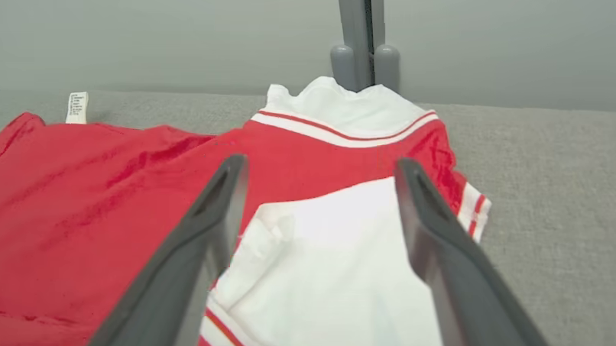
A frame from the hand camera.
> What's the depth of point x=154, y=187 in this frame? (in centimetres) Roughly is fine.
29
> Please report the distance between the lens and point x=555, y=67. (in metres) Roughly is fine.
0.50
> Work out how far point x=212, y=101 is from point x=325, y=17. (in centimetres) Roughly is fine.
26
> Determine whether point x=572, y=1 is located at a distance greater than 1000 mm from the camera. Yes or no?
No
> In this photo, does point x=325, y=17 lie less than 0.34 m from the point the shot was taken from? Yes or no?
No
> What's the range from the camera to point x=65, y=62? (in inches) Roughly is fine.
31
